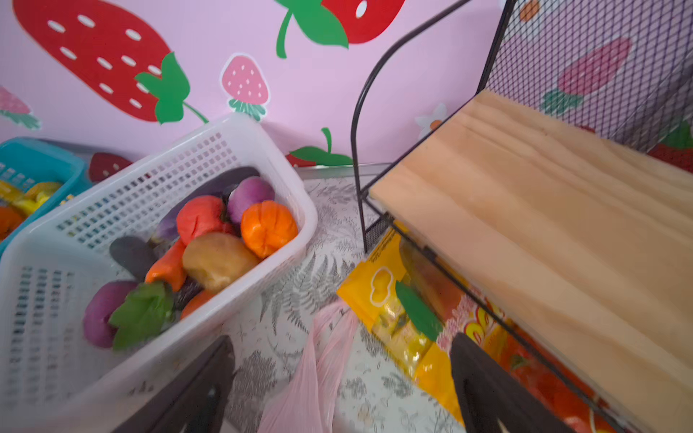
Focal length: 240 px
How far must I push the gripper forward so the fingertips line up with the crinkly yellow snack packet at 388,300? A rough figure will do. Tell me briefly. Still 11 centimeters.
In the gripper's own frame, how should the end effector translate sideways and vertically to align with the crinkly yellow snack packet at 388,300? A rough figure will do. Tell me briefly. You'd move 5 centimeters to the right and 9 centimeters down.
